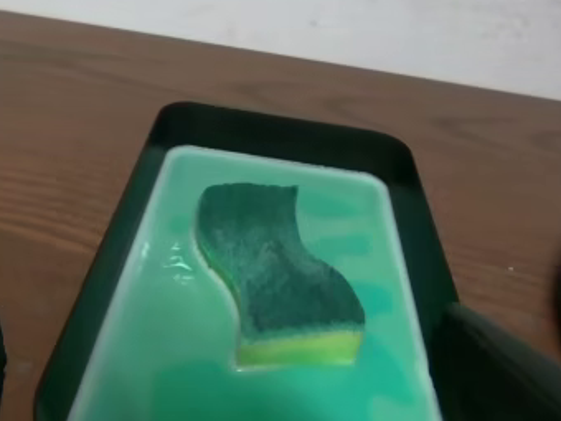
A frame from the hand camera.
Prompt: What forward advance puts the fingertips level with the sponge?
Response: 151 millimeters more.

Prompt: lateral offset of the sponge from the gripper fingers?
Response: 45 millimeters to the right to line up with the sponge.

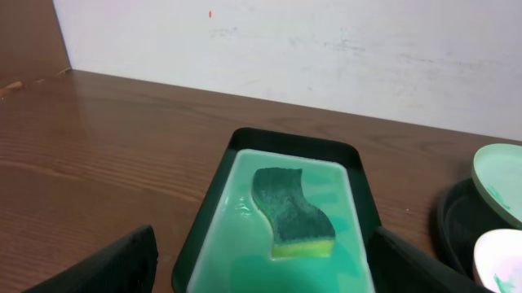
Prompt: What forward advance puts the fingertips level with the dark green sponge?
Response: 153 millimeters more.

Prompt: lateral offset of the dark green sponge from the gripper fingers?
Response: 46 millimeters to the right to line up with the dark green sponge.

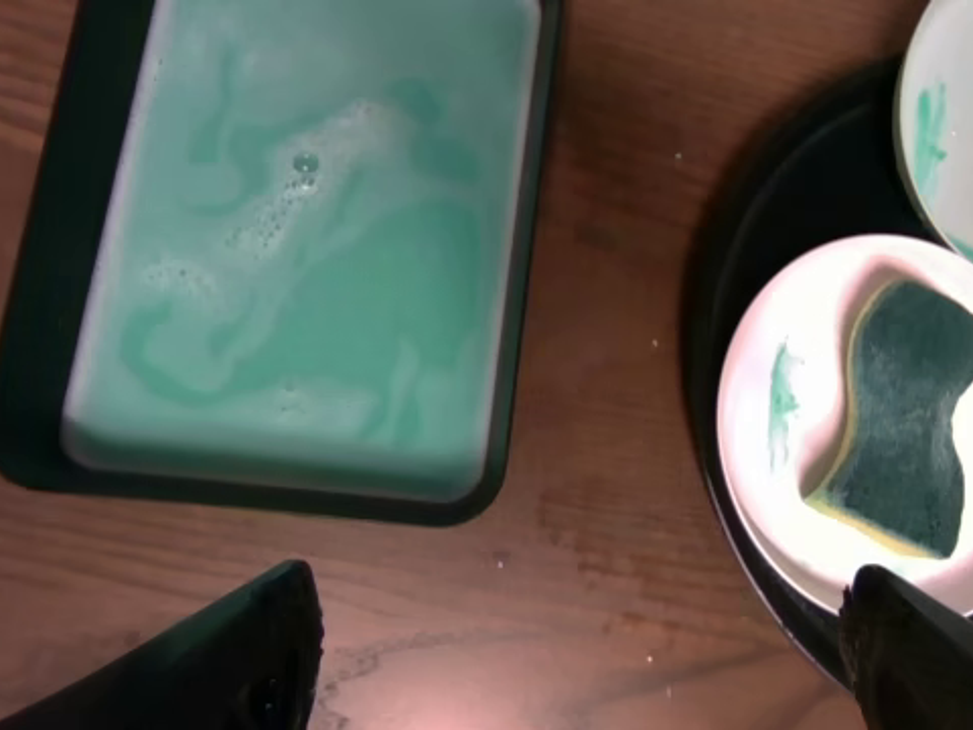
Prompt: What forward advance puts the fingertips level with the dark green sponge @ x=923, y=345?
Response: 203 millimeters more.

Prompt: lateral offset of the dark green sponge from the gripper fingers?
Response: 156 millimeters to the right to line up with the dark green sponge.

